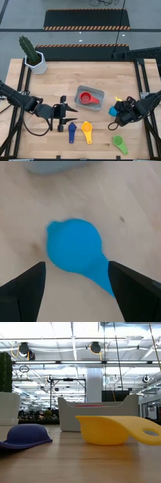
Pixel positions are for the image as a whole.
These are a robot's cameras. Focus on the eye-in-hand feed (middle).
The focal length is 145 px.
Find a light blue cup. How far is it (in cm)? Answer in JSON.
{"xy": [74, 248], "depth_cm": 15.8}
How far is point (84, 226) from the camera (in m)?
0.16
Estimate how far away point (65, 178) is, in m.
0.20
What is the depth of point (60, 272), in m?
0.20
